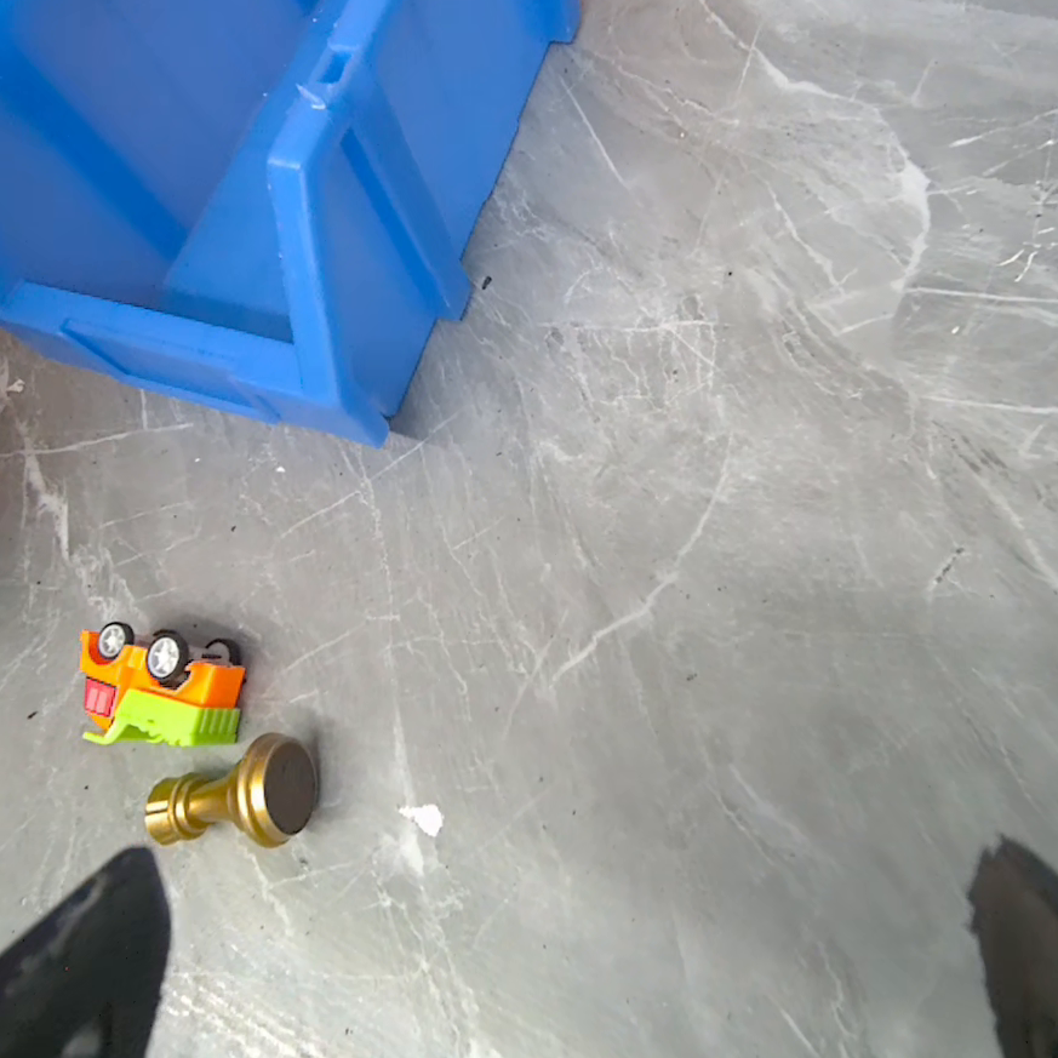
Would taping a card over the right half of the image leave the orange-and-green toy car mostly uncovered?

yes

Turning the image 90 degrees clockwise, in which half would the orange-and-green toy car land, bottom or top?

top

